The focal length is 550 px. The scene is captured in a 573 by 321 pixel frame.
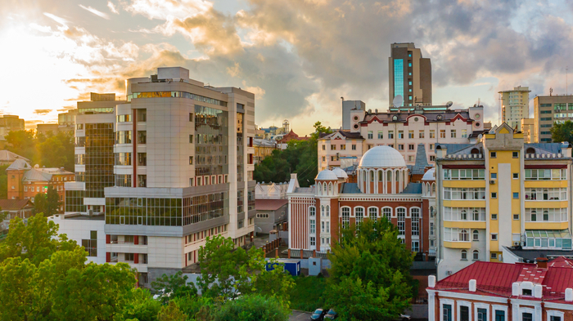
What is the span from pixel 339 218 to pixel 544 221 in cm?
2513

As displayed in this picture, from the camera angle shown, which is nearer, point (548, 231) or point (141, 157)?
point (548, 231)

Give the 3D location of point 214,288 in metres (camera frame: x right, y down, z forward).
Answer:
(-6.03, 10.69, 46.01)

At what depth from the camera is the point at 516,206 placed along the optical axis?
51540 mm

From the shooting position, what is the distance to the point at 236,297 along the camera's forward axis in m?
45.4

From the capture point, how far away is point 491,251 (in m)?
52.0

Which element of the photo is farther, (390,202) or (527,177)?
(390,202)

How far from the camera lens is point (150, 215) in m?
64.8

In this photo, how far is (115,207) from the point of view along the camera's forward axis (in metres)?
65.9

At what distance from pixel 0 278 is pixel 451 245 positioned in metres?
38.7

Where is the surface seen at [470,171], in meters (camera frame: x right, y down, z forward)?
(17.62, 1.02, 52.59)

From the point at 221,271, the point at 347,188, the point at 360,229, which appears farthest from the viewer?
the point at 347,188

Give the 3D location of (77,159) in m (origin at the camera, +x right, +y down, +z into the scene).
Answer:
(-28.58, -0.12, 75.29)

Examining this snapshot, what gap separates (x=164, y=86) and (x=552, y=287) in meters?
46.2

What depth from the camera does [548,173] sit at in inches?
2026

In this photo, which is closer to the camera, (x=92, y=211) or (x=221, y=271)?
(x=221, y=271)

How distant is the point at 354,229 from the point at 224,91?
28.8 meters

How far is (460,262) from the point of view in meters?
53.6

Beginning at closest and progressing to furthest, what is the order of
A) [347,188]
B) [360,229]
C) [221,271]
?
[221,271] < [360,229] < [347,188]

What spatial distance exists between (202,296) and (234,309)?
30.2ft

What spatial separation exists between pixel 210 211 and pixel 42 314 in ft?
117

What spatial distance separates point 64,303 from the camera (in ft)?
114

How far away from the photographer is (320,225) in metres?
69.8
